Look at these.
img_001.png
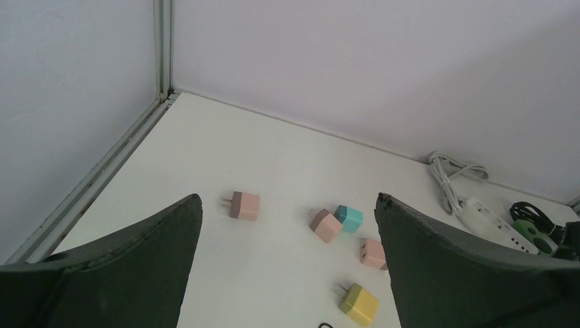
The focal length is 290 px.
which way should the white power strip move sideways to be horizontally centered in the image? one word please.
Left

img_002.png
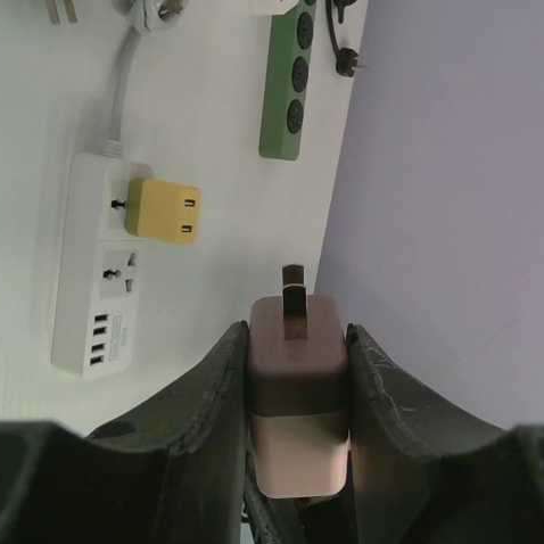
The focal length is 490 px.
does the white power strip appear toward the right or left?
Left

